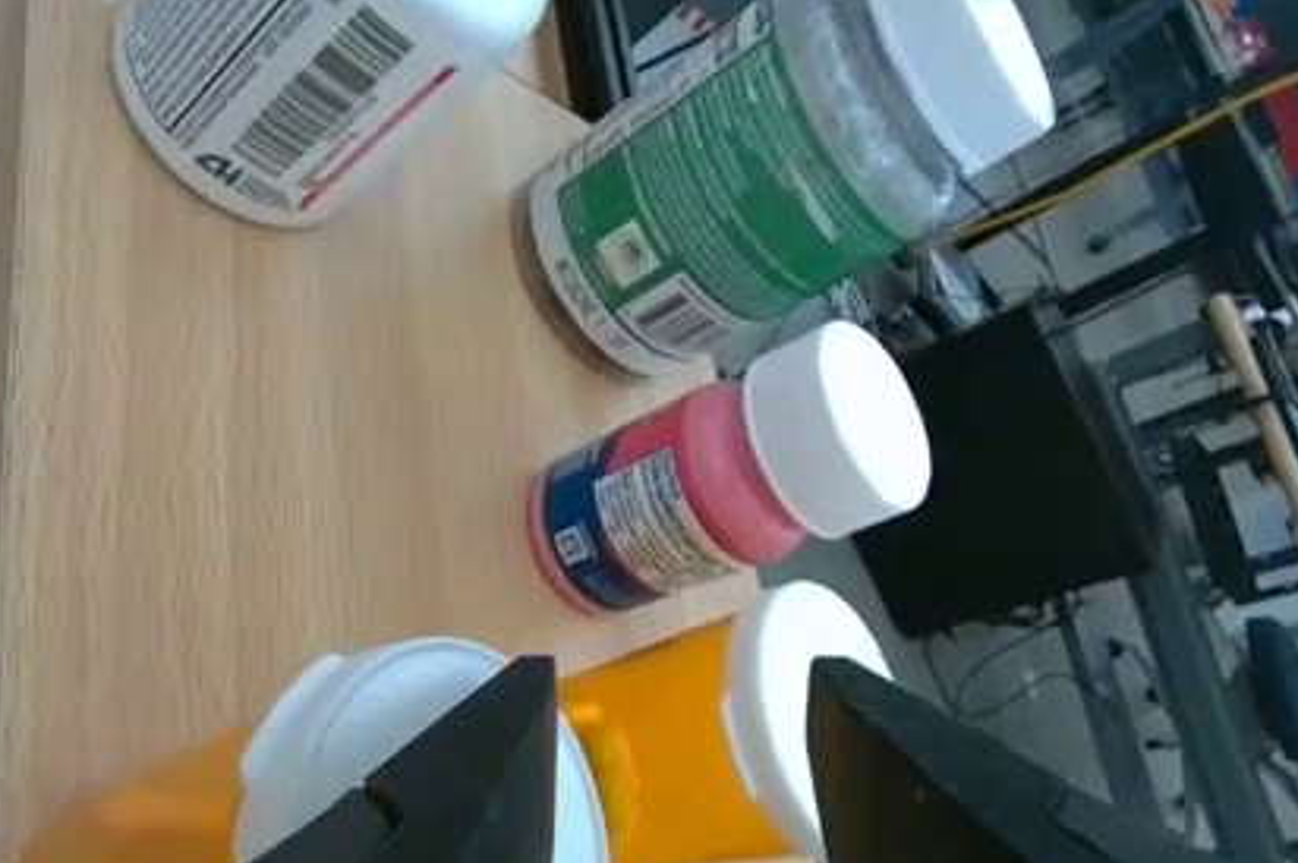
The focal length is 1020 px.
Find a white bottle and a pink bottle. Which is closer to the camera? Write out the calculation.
White bottle: pixel (300, 51), depth ≈ 16.0 cm
Pink bottle: pixel (776, 461), depth ≈ 18.2 cm
Comparison: 16.0 < 18.2
Closer: white bottle
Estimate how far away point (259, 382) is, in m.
0.18
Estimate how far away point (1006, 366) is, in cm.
198.4
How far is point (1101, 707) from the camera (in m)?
2.62
